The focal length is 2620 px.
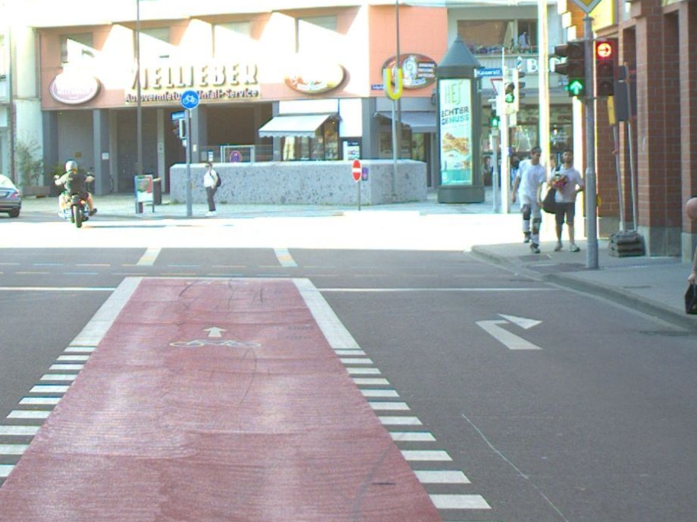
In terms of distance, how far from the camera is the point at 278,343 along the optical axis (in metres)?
22.7

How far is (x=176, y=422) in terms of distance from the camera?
1561 cm

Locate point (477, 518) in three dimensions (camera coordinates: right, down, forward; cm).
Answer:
(56, 112, 1153)

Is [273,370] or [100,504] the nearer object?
[100,504]

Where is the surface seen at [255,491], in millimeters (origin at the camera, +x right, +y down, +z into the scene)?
(-436, 1081, 12343)

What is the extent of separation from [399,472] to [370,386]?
5.46m

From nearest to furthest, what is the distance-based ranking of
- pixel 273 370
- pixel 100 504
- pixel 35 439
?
pixel 100 504 < pixel 35 439 < pixel 273 370

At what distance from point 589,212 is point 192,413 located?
89.9 ft

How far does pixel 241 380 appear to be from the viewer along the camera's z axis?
1879 centimetres

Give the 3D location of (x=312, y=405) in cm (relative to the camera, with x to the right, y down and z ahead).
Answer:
(-23, 93, 1695)

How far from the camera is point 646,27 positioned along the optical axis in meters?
44.5

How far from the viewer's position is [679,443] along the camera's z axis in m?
15.0

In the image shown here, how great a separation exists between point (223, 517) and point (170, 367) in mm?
8599

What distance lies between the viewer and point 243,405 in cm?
1684

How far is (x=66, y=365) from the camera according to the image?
19822 millimetres

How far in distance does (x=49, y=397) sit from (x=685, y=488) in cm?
557

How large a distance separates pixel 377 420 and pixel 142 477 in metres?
3.49

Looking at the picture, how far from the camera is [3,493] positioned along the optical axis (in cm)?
1208

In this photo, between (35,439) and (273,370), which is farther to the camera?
(273,370)

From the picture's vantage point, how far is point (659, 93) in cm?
4115

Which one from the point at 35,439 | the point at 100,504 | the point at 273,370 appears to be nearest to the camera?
the point at 100,504

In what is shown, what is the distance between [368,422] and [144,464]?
9.34 feet
